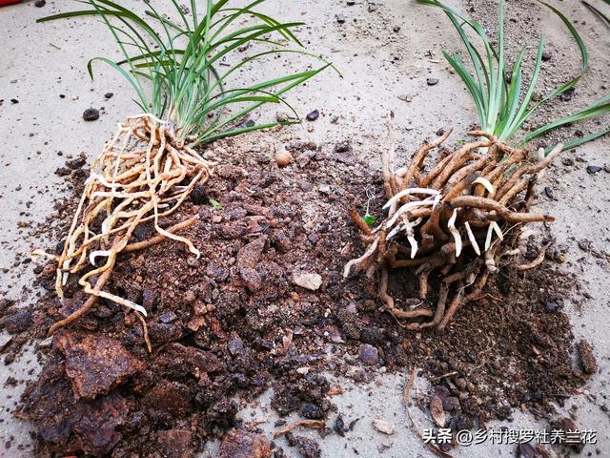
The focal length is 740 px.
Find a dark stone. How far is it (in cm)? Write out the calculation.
Position in the image: (169, 399)
Edge pixels: (144, 397), (190, 400)
Apparent span = √((190 - 144)² + (400 - 397)²) = 46 px
Physical span ≈ 3.4 cm
Distance from the camera = focal length × physical span / apparent span = 740 × 3.4 / 46 = 54.7 cm
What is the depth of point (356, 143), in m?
0.76
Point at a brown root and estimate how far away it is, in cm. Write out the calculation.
Position in the image: (129, 204)
Edge pixels: (52, 332), (171, 130)
Apparent span = √((171 - 52)² + (332 - 130)²) = 234 px
Physical span ≈ 20.3 cm
Distance from the camera = focal length × physical span / apparent span = 740 × 20.3 / 234 = 64.2 cm
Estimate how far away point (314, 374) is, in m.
0.58
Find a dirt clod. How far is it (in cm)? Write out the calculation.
Position in the image: (95, 364)
Edge pixels: (55, 344), (135, 373)
Apparent span = √((135 - 55)² + (373 - 344)²) = 85 px
Physical span ≈ 6.2 cm
Distance from the camera = focal length × physical span / apparent span = 740 × 6.2 / 85 = 54.0 cm
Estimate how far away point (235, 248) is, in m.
0.62
